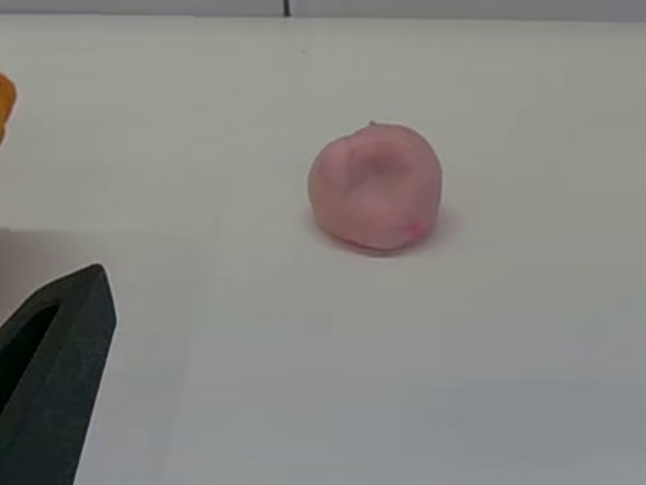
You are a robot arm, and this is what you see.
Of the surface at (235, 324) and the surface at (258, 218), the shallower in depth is the surface at (235, 324).
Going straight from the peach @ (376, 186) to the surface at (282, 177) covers 3.4 in.
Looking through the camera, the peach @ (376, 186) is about 17.9 in away.
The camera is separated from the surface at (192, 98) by 24.2 in.
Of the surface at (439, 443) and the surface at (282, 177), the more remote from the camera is the surface at (282, 177).
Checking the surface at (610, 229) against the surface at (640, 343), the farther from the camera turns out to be the surface at (610, 229).
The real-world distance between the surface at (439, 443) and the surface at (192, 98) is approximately 13.3 in.
